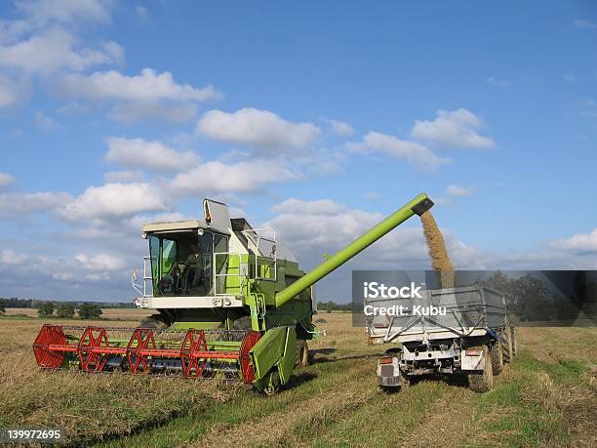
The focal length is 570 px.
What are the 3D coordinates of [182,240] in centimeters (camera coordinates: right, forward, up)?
(-255, 1253, -37)

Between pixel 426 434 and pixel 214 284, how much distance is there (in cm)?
627

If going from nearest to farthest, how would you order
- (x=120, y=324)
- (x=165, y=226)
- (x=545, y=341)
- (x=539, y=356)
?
(x=165, y=226) → (x=539, y=356) → (x=545, y=341) → (x=120, y=324)

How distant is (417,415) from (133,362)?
4.92 metres

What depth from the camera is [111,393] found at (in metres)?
7.99

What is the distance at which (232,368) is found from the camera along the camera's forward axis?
9156 millimetres

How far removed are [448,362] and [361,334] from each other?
1674cm

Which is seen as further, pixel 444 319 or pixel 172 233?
pixel 172 233

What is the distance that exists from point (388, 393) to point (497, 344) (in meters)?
3.19

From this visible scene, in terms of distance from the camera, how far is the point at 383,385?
9.71 meters

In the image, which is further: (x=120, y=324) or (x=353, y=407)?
(x=120, y=324)

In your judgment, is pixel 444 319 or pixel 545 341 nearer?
pixel 444 319

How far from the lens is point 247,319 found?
1155cm

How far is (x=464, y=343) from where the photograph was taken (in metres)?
10.3

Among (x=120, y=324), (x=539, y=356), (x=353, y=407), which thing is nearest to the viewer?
(x=353, y=407)

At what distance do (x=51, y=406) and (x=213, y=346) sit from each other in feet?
10.8

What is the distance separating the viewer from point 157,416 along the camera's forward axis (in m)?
7.11

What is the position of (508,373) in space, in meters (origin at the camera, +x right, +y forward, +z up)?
(4.41, 11.92, -3.13)

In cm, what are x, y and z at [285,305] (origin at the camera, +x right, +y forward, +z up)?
(-32, 1384, -200)

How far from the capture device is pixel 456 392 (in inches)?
388

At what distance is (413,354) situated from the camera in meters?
10.2

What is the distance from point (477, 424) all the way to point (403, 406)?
1.46 meters

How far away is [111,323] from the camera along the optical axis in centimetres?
3550
